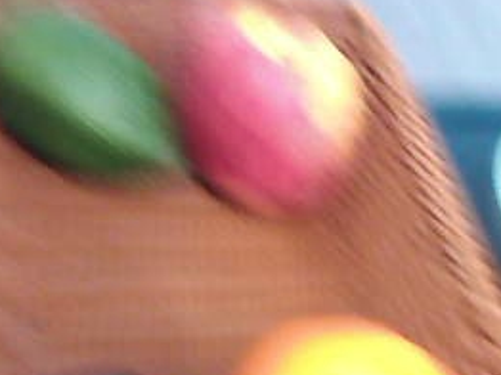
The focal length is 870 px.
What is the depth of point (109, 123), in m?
0.335
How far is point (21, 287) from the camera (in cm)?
32.2
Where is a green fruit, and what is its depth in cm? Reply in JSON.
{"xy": [71, 90], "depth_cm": 32.7}
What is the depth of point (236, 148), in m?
0.340
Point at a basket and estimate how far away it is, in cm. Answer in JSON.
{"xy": [33, 280], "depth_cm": 32.5}
